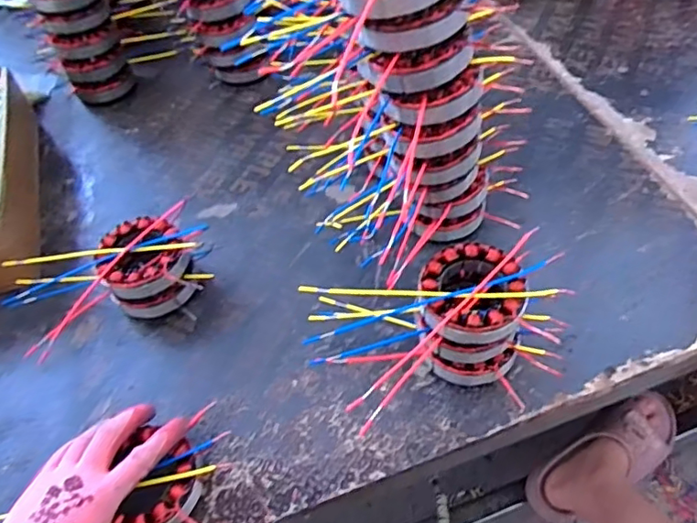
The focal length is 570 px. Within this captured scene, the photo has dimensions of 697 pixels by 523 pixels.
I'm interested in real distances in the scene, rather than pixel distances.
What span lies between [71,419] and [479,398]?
1.218ft

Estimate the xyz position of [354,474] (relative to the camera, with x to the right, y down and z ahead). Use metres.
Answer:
(0.006, 0.176, 0.464)

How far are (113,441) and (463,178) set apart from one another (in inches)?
14.70

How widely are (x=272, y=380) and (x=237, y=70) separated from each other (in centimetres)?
49.0

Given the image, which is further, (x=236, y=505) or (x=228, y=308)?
(x=228, y=308)

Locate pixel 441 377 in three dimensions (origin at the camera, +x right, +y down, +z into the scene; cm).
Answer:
(8.5, 10.5, 50.6)

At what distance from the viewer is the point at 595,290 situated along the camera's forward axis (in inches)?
21.41

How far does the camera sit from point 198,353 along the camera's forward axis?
1.816 ft

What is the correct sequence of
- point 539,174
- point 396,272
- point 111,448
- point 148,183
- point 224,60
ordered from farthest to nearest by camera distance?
point 224,60 > point 148,183 > point 539,174 > point 396,272 > point 111,448

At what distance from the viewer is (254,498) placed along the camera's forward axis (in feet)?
1.518

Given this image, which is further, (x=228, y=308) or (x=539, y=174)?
(x=539, y=174)

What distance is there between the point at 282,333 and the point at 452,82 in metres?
0.279

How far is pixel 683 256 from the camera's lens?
0.553m

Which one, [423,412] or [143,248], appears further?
[143,248]

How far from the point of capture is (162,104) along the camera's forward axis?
0.804 meters

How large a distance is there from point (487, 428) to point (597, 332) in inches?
5.64

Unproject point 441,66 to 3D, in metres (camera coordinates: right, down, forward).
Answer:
(0.071, -0.148, 0.430)

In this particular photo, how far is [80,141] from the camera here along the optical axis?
0.779 metres

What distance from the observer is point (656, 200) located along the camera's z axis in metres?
0.600

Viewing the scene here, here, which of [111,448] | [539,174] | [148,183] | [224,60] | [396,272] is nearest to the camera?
[111,448]

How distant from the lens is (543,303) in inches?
21.36

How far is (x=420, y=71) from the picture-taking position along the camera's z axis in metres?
0.434

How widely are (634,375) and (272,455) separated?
0.324 m
